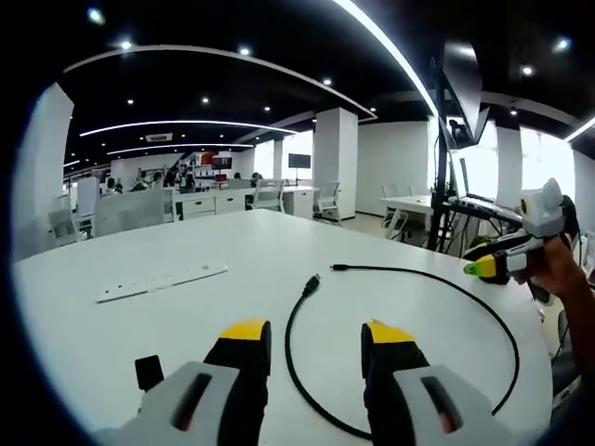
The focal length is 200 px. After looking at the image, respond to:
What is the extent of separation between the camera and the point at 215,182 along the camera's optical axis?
4891 millimetres

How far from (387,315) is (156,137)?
265.59 inches

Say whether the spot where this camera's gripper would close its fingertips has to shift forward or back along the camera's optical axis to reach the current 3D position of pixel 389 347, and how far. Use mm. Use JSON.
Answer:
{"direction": "back", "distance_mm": 48}

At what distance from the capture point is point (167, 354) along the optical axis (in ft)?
0.452

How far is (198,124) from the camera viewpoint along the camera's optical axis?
14.222ft

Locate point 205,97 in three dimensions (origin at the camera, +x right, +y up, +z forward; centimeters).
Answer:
(-216.8, 270.0, 291.4)

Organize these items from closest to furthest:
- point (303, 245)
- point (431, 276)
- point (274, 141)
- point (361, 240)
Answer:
point (431, 276), point (303, 245), point (361, 240), point (274, 141)

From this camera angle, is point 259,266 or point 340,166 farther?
point 340,166

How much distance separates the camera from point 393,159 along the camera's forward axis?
443.2 cm

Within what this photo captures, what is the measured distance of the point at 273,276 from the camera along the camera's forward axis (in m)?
0.345

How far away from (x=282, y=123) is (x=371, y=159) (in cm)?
282.7

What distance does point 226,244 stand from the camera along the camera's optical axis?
0.487 m

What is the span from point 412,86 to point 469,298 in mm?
3863

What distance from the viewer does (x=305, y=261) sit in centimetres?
41.1

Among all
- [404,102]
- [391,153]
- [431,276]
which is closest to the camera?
[431,276]

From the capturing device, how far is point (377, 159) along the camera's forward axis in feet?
15.499

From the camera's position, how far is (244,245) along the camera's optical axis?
48.5 cm

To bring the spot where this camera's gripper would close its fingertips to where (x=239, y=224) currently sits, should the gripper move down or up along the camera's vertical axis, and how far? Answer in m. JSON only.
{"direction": "up", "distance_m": 0.065}

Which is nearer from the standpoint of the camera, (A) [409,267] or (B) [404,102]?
(A) [409,267]

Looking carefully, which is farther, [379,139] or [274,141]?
[274,141]

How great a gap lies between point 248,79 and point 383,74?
2.316 m

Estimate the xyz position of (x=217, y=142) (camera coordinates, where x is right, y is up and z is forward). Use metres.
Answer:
(-3.264, 2.968, 5.750)

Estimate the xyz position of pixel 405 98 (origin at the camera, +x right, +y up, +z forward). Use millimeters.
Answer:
(1950, 2684, 3021)

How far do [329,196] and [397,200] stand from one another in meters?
1.727

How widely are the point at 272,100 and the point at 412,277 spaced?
180.18 inches

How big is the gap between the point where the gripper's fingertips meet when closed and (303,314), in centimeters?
13.6

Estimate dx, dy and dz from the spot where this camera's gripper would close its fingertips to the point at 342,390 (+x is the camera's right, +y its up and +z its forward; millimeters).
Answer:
(31, -97, 6)
